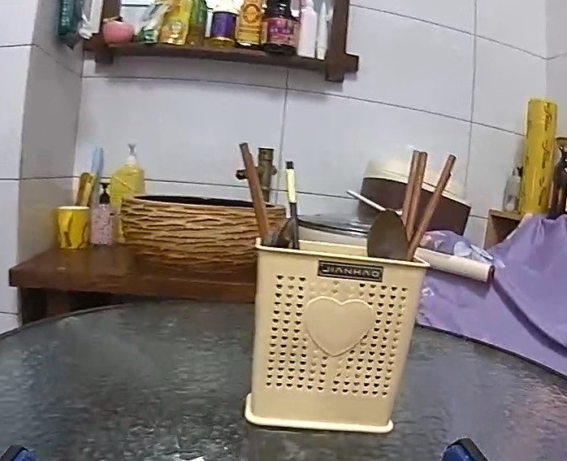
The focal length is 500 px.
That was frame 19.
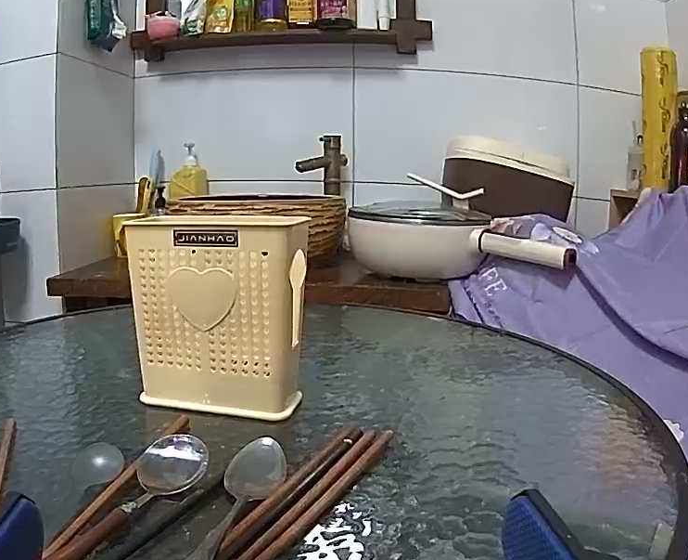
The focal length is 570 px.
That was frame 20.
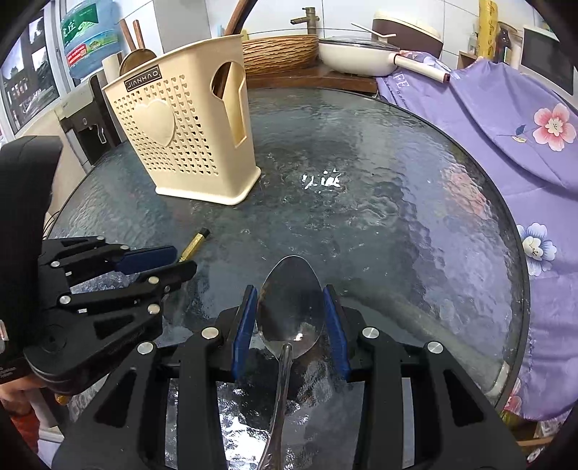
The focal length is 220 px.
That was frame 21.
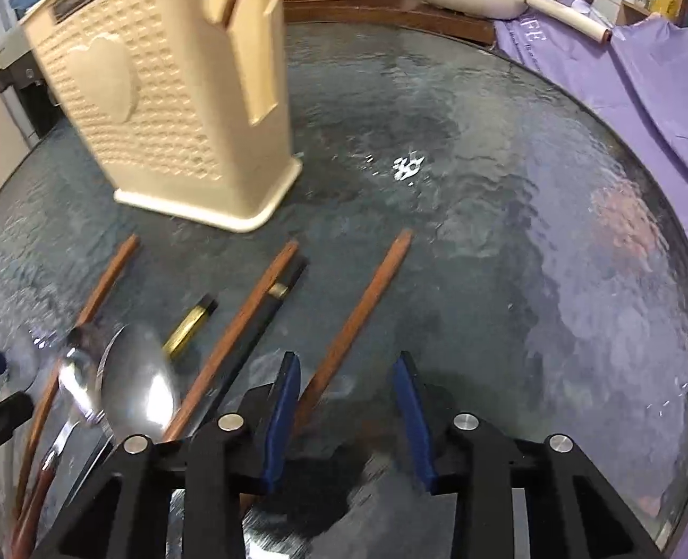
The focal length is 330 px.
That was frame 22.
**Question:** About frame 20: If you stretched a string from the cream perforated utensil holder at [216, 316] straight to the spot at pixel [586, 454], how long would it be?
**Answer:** ~30.7 cm

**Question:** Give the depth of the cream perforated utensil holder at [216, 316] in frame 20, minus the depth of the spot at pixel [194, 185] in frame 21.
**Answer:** 21.7 cm

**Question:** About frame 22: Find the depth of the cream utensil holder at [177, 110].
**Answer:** ~11.0 cm

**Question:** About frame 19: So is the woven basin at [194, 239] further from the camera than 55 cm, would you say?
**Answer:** yes

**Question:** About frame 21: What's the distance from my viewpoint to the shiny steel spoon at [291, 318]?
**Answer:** ~10.8 cm

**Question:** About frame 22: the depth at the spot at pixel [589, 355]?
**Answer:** ~12.8 cm

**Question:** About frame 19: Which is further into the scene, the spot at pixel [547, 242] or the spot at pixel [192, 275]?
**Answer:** the spot at pixel [547, 242]

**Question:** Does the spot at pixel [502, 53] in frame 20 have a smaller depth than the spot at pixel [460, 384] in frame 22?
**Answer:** no

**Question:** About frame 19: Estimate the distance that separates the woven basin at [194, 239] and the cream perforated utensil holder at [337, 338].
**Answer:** ~64.0 cm

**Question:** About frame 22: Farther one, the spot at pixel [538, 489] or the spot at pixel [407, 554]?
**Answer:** the spot at pixel [407, 554]

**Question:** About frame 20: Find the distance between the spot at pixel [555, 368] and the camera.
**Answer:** ~60.6 cm

